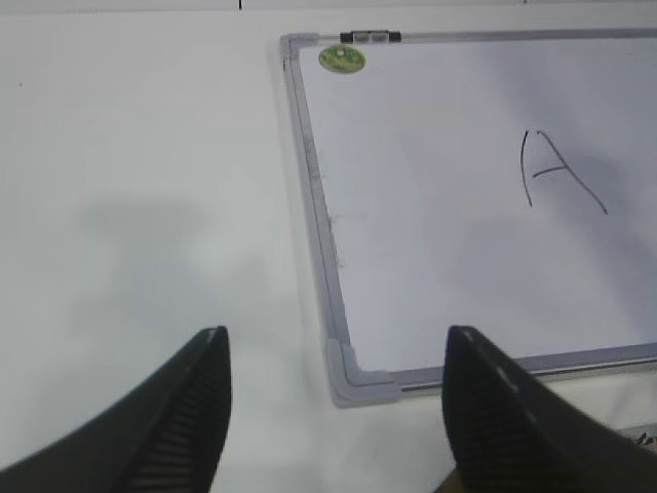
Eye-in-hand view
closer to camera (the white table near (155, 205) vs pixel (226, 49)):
the white table near (155, 205)
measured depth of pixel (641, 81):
598 millimeters
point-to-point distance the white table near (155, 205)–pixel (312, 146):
160 millimeters
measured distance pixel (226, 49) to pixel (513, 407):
593 millimeters
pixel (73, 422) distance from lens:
342 millimeters
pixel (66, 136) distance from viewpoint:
500 millimeters
